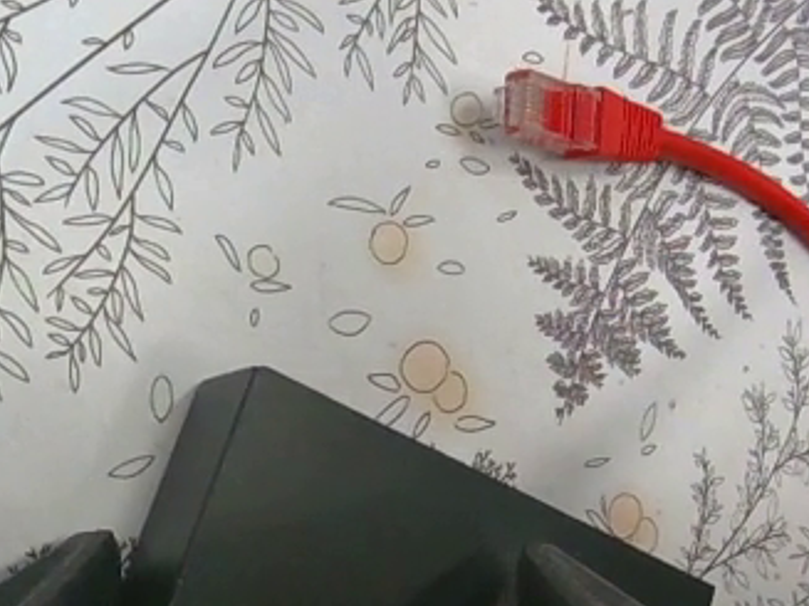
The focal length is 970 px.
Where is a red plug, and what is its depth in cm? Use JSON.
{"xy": [562, 117], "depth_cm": 19.6}
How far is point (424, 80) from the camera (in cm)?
18.6
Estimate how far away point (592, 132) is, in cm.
20.0
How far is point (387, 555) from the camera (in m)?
0.146
